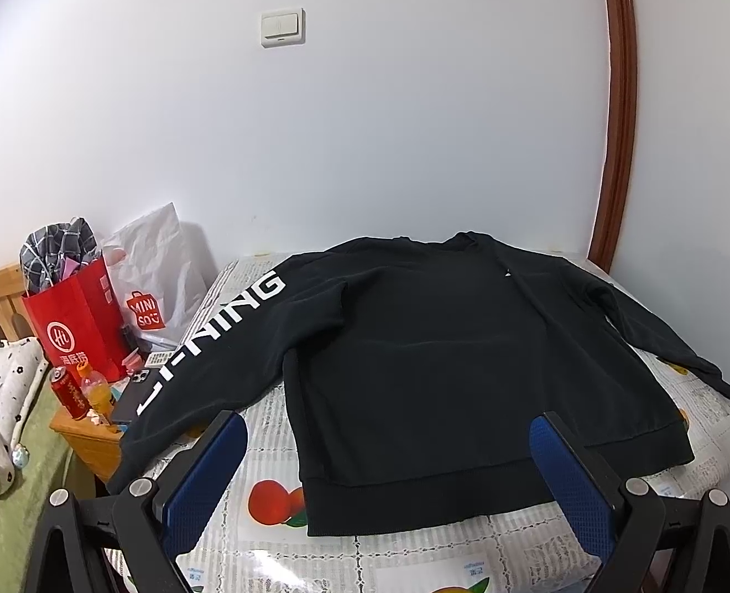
- What distance is pixel x=406, y=92 from the camera at? Round it.
- 62 cm
- I want to know how far pixel x=546, y=545 is from the camera. Round it.
- 21 cm
- What is the true 3D distance from pixel x=600, y=337 to pixel x=546, y=545? Round it.
- 34 cm
- Check whether the distance from the camera to pixel x=600, y=337 is below 80 cm. Reply YES or NO.
- YES
- From the camera, how far is pixel x=459, y=68? Round it.
- 59 cm
- Which of pixel x=292, y=523 and pixel x=506, y=305 is the camera farther from?
- pixel x=506, y=305
- From the camera, how far is pixel x=432, y=331? Round it.
- 48 cm
